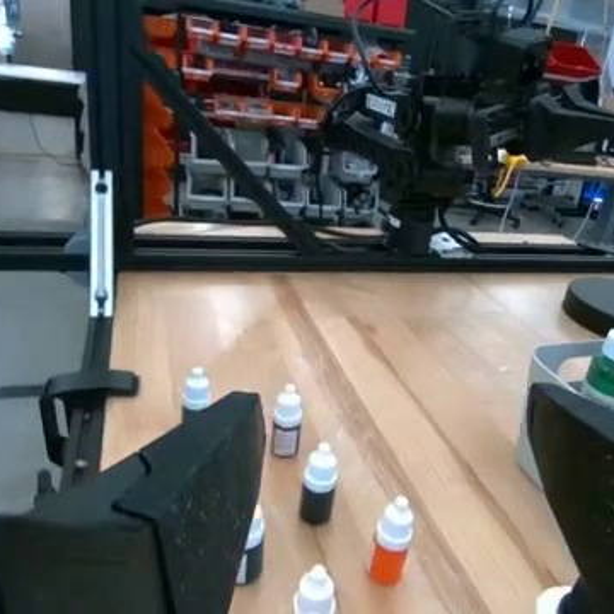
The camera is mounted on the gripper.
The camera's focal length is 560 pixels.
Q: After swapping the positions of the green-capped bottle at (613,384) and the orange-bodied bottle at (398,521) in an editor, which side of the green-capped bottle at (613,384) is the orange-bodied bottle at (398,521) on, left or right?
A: Right.
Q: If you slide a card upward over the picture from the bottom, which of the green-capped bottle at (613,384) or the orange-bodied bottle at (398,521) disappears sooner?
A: The orange-bodied bottle.
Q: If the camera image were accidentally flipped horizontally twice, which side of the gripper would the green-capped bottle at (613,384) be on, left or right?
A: Right.
